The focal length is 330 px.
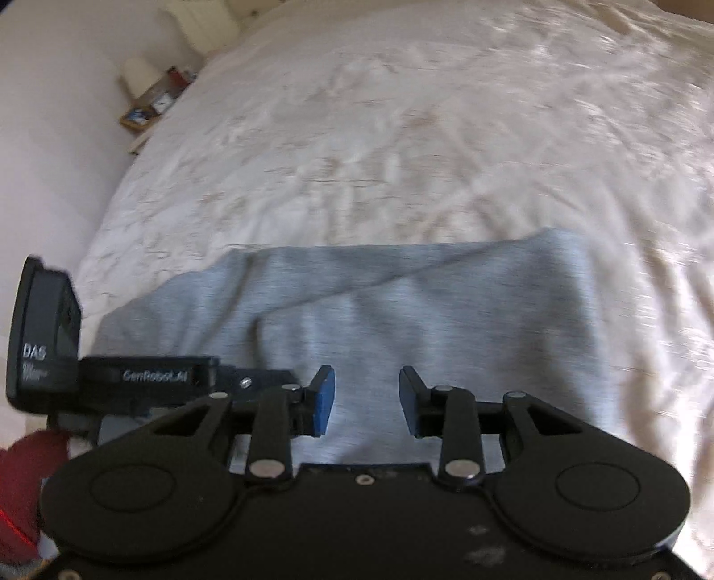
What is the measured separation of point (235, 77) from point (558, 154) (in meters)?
0.95

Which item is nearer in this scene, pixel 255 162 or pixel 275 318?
pixel 275 318

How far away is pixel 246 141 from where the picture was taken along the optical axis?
53.5 centimetres

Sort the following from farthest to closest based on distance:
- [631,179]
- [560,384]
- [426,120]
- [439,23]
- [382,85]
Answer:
[439,23]
[382,85]
[426,120]
[631,179]
[560,384]

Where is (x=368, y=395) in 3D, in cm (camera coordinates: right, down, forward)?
(0.6, 7.5, 24.6)

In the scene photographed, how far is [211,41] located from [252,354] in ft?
6.23

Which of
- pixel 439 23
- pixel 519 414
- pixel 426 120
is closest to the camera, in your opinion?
pixel 519 414

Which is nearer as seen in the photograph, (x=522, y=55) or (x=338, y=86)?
(x=522, y=55)

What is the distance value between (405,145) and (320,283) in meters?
0.19

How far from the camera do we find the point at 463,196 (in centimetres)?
28.8

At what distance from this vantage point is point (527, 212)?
25.7 centimetres

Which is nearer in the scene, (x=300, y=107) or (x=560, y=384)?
(x=560, y=384)

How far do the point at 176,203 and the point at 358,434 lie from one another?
1.720 feet

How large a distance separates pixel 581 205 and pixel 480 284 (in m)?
0.12

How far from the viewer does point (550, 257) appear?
0.764ft

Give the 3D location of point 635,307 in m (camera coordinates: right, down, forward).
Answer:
(0.204, 0.008, 0.188)

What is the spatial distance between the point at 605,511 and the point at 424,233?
270 millimetres

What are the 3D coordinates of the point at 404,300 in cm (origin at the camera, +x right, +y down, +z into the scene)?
(3.4, 0.3, 26.7)

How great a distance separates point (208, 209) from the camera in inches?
18.37

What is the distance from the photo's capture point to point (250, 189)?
43.8 cm

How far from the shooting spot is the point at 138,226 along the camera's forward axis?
1.859 feet

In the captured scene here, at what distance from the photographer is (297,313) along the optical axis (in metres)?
0.30

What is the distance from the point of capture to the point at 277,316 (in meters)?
0.30
